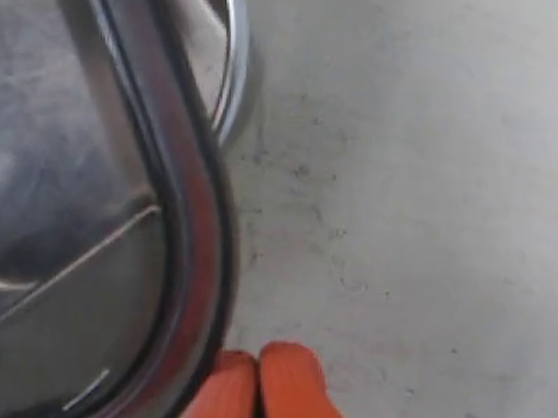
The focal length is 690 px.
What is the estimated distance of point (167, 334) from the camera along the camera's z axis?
4.38 inches

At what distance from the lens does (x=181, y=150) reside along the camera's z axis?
0.106 meters

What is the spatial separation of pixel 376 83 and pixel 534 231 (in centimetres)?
5.3

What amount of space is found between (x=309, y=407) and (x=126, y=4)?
6.5 centimetres

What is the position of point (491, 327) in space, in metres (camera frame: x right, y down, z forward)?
(0.052, 0.029, 0.173)

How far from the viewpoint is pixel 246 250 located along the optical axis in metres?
0.184

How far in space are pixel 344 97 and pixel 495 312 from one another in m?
0.065

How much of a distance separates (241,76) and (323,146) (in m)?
0.028

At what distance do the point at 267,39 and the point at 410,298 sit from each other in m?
0.076

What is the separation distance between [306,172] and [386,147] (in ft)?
0.069

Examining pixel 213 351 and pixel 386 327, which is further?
pixel 386 327

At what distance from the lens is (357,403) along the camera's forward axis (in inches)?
7.09

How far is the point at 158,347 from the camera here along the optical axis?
11.2 centimetres

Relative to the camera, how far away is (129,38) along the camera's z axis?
0.342ft

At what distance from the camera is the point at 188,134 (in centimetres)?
10.6

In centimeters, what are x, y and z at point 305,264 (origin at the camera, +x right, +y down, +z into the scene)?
(0.7, 1.5, 18.0)

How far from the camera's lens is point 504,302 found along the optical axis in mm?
172

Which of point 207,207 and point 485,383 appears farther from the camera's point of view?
point 485,383

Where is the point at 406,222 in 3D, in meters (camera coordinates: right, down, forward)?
(0.032, 0.004, 0.175)

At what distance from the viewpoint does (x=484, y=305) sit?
0.173 m

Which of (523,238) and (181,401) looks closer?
(181,401)
